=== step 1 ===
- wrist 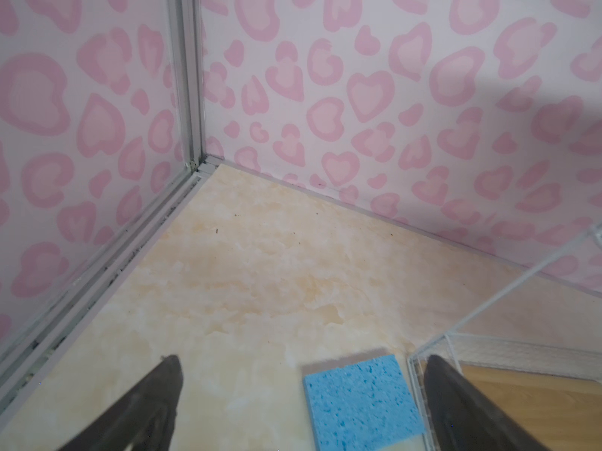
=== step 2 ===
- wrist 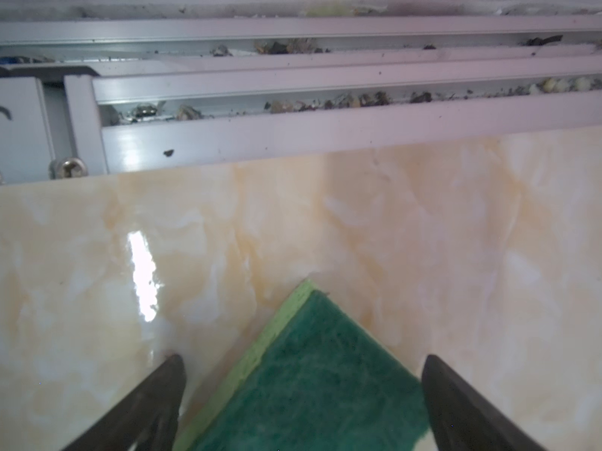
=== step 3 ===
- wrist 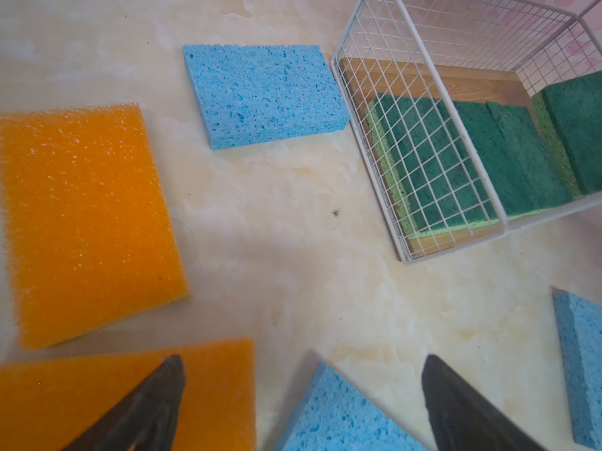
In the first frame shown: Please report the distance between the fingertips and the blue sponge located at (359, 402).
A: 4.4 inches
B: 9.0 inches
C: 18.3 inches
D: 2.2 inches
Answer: B
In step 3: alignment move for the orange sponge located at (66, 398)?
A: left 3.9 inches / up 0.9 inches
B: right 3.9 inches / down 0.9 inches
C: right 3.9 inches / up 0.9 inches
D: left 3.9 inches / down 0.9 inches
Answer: D
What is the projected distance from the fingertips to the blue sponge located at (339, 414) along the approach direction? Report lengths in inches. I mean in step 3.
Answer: 0.9 inches
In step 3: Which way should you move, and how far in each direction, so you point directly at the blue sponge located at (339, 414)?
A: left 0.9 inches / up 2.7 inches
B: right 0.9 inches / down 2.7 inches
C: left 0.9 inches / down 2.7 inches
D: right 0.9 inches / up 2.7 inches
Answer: B
